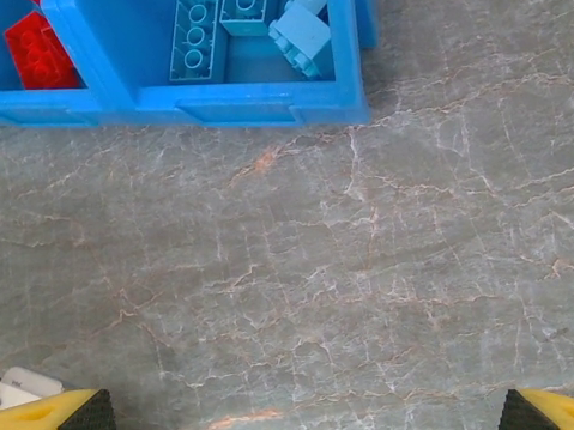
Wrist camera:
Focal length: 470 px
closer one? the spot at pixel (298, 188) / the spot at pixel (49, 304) The spot at pixel (298, 188).
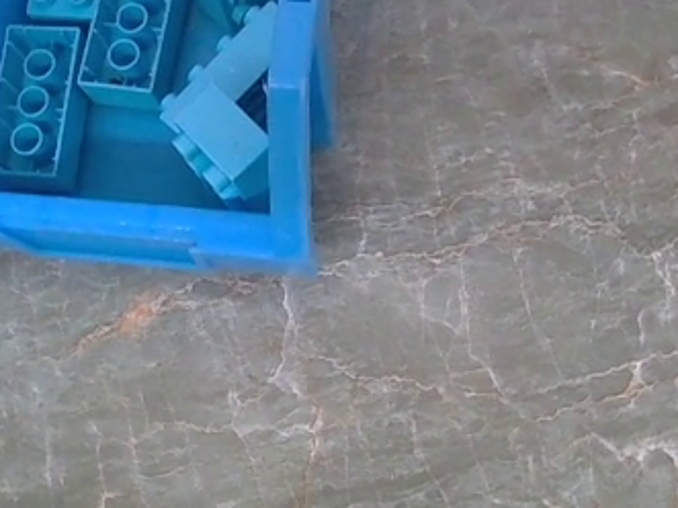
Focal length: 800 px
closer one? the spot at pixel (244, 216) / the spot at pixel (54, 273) The spot at pixel (244, 216).
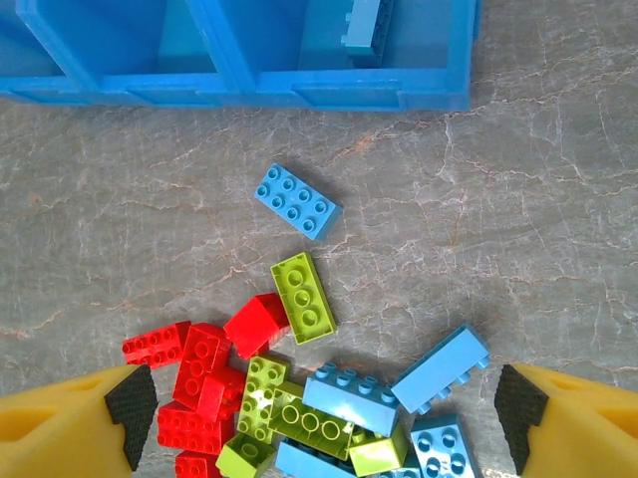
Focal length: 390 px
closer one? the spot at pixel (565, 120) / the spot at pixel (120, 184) The spot at pixel (565, 120).
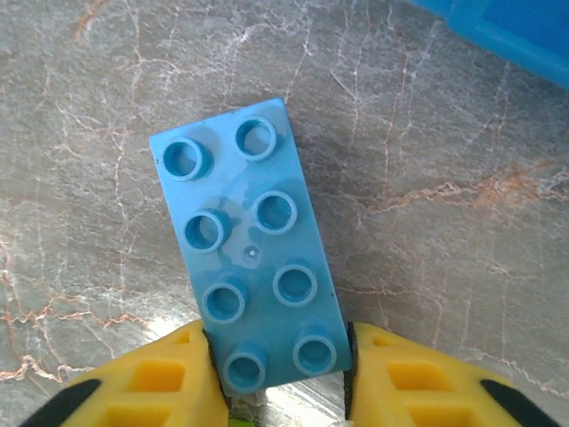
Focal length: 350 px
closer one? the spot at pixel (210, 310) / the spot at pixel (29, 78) The spot at pixel (210, 310).
